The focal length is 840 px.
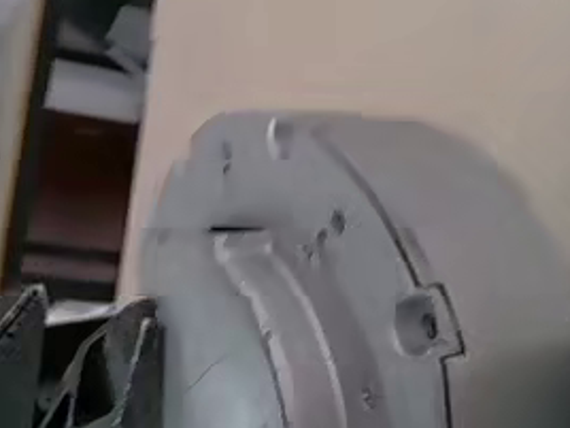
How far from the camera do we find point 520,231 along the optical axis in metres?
0.095

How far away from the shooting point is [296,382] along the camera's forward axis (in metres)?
0.098

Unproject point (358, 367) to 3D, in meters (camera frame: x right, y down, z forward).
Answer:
(0.008, 0.016, 0.092)

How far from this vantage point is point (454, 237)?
0.291ft

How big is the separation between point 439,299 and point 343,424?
2.1 cm

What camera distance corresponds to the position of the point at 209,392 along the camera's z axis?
119 millimetres

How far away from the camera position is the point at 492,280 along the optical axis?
0.088 meters

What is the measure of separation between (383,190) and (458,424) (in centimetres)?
2.5

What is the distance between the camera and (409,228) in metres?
0.087

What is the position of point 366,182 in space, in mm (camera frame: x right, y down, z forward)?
(9, -4, 92)

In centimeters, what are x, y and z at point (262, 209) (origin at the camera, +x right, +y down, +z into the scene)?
(-0.3, -0.1, 11.2)

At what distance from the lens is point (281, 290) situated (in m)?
0.100

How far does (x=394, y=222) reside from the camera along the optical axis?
88 millimetres

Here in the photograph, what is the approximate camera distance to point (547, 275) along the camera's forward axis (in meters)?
0.093
